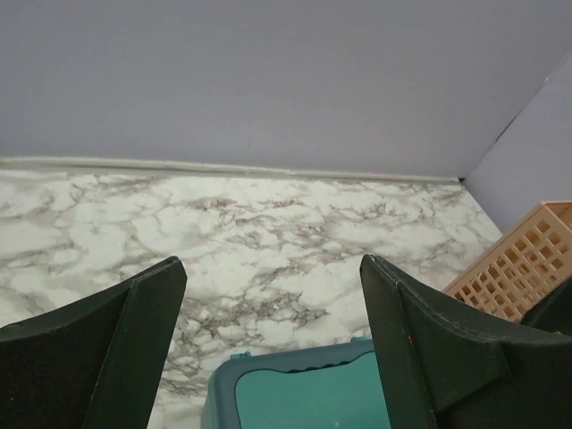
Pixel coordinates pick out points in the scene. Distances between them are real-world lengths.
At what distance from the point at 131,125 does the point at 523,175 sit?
3.000 feet

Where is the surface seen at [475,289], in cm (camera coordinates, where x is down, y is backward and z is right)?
(11.3, -56.1, 30.0)

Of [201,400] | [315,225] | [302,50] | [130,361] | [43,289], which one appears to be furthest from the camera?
[315,225]

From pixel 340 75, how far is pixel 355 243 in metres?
0.33

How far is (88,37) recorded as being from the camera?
1.676ft

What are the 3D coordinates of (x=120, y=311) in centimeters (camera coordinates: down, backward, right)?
(2.4, -9.1, -4.4)

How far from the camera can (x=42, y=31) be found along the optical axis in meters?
0.49

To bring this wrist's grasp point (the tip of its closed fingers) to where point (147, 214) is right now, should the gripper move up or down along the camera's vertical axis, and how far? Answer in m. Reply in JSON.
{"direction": "up", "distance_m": 0.027}

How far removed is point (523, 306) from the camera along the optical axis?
49.1 cm

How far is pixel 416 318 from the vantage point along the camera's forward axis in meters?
0.09

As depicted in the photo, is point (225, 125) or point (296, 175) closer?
point (225, 125)

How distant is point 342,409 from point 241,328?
22.6cm

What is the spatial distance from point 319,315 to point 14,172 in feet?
1.86

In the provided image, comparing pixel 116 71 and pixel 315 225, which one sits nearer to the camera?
pixel 116 71

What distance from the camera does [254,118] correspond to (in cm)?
68.9

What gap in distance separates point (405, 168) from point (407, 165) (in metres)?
0.01

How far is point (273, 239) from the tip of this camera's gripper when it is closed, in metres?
0.50

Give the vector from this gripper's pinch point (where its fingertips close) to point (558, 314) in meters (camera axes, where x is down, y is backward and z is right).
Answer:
(0.042, -0.072, 0.179)

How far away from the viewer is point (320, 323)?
1.837ft

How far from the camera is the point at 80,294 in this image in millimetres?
483

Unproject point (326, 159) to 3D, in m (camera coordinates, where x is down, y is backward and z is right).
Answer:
(-0.140, -0.823, 0.088)

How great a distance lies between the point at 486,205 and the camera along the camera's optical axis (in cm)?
97.8

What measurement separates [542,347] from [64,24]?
63.9 centimetres

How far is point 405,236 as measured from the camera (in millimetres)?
764

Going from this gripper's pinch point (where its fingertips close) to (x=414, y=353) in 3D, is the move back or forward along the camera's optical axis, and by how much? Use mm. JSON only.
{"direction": "back", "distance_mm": 60}

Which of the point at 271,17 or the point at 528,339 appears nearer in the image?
the point at 528,339

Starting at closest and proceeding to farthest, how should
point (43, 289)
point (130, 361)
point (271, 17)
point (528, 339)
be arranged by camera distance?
1. point (528, 339)
2. point (130, 361)
3. point (43, 289)
4. point (271, 17)
